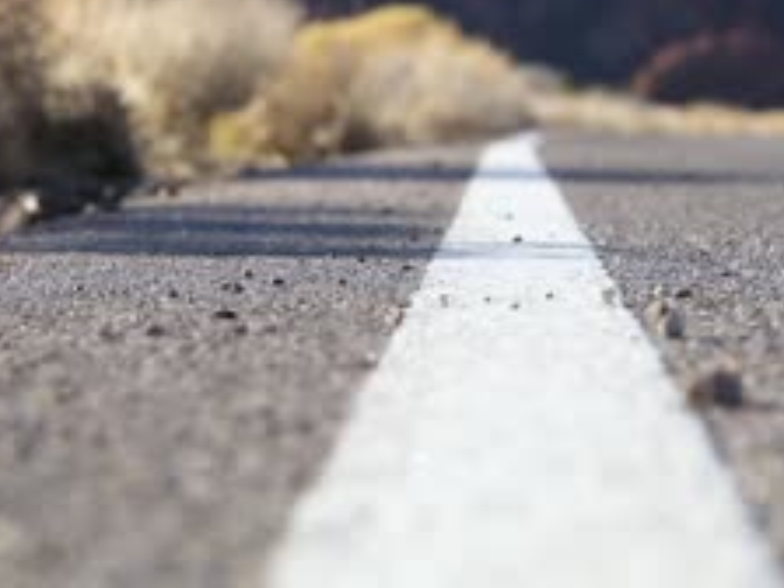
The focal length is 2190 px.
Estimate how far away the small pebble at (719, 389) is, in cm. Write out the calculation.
Edge pixels: (688, 390), (745, 390)
Physical span ≈ 8.2 cm
Span in the image = 745 - 688 = 57 px
Distance from the camera = focal length × physical span / span in the image = 2190 × 8.2 / 57 = 315.1 cm
